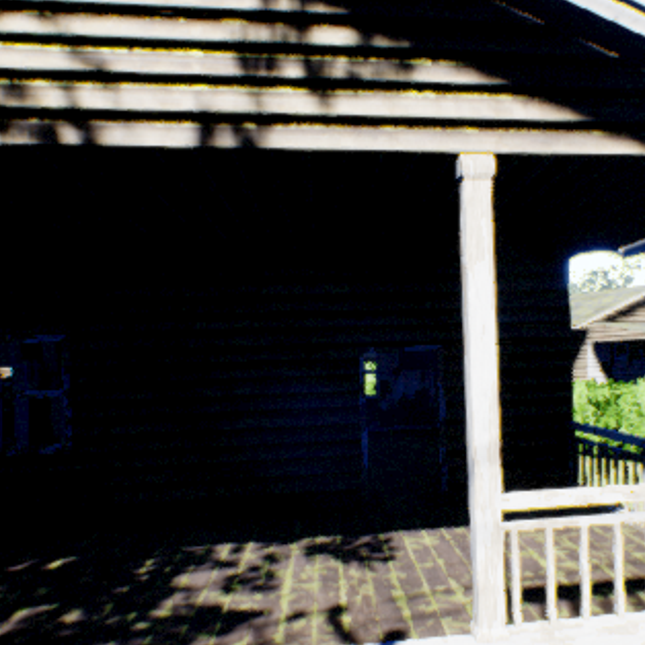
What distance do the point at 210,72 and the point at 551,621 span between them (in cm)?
448

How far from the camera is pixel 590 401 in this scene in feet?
59.7

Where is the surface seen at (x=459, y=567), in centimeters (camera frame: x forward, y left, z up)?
(625, -137, -242)

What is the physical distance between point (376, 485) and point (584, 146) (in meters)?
7.43

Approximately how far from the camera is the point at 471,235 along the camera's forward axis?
14.9 ft

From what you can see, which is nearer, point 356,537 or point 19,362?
point 356,537

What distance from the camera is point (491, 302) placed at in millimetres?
4517

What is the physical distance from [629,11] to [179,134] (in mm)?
3050

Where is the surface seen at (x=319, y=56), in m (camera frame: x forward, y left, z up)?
(4.63, -0.02, 1.81)

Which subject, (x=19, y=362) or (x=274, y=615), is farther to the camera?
(x=19, y=362)

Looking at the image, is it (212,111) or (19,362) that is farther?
(19,362)

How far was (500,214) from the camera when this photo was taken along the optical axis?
6.45 m

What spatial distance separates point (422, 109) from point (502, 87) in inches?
23.9

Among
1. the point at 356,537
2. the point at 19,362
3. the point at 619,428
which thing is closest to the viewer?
the point at 356,537

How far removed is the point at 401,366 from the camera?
63.7 feet

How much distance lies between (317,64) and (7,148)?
207cm

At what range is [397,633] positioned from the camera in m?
4.84

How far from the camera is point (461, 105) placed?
460cm

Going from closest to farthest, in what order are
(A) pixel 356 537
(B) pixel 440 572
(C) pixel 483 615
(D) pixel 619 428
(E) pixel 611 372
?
(C) pixel 483 615
(B) pixel 440 572
(A) pixel 356 537
(D) pixel 619 428
(E) pixel 611 372

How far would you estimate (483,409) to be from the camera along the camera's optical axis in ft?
14.7

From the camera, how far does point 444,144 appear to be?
4581 mm

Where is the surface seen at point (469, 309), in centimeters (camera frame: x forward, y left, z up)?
(451, -106, 10)

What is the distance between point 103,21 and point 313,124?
1.47 metres
